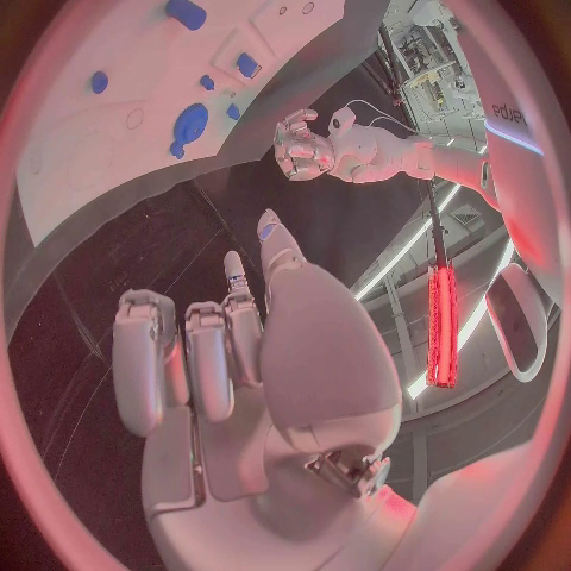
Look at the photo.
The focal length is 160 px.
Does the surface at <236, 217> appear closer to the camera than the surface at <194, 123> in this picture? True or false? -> False
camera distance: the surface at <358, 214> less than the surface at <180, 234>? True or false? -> False
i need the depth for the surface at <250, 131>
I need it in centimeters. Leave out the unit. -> 39.0
